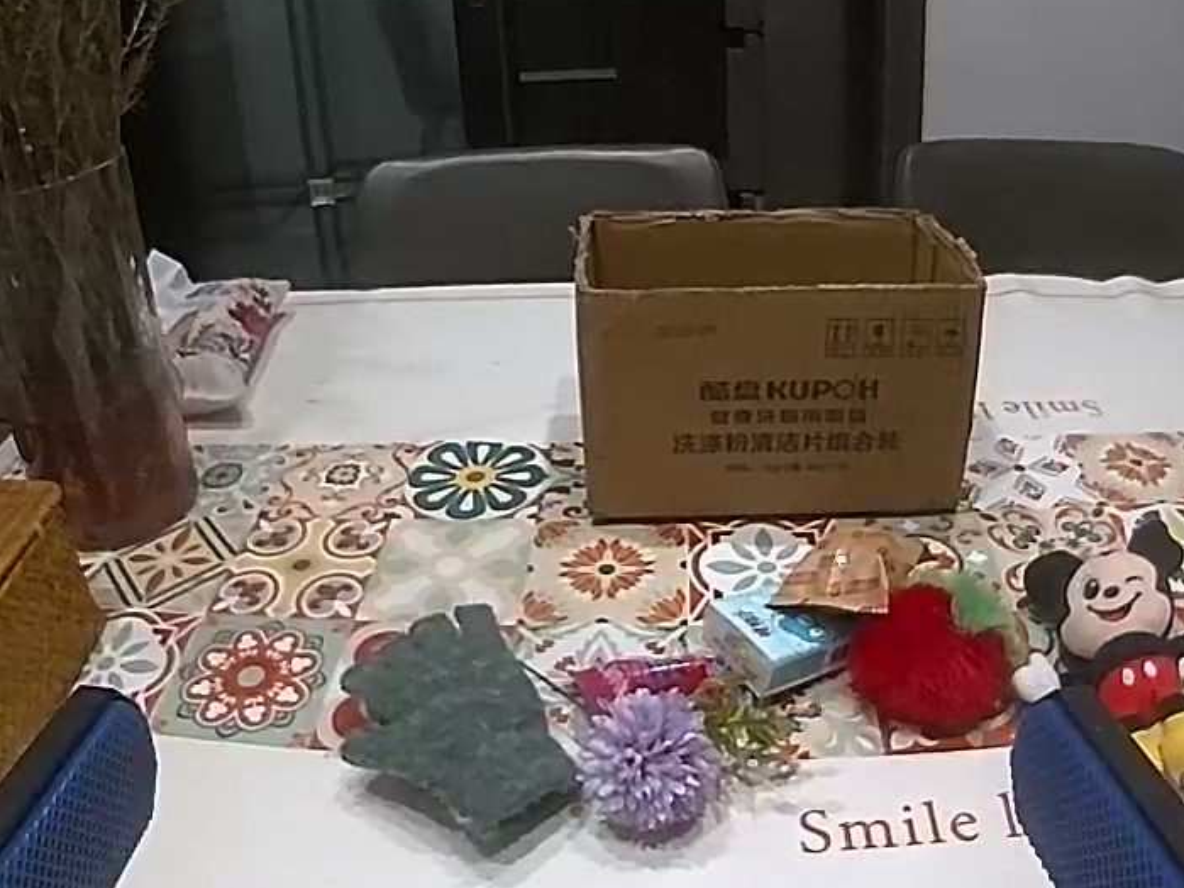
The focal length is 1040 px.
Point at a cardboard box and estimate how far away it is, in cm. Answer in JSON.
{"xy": [759, 360], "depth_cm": 57.1}
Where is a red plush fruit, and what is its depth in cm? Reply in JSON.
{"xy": [918, 666], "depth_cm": 44.8}
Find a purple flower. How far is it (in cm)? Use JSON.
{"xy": [646, 749], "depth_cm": 40.5}
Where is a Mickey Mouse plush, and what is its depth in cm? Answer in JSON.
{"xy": [1106, 612], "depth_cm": 46.2}
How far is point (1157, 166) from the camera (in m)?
0.98
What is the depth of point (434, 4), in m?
1.75
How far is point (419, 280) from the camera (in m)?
1.00
